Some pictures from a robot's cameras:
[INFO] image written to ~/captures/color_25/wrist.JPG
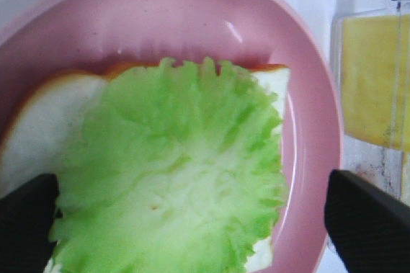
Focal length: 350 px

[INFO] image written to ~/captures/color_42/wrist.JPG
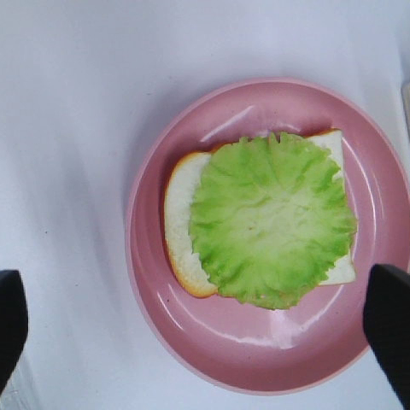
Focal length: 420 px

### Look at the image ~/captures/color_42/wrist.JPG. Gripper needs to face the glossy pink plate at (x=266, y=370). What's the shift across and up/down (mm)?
Right: 51 mm / down: 151 mm

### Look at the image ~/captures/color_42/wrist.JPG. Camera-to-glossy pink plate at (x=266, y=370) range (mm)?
294 mm

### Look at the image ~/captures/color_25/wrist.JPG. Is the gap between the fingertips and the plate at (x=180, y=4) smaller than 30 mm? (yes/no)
No

